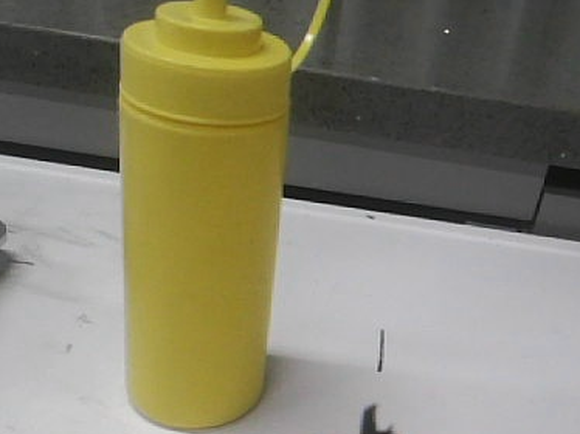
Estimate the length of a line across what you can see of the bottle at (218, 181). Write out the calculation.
Physical size ≈ 5.9 cm
Edge pixels: (123, 179), (282, 184)
Size in the image = sqrt((282 - 123)^2 + (184 - 179)^2) = 159 px
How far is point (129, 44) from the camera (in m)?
0.257
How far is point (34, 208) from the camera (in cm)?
48.9
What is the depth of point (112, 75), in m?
0.507
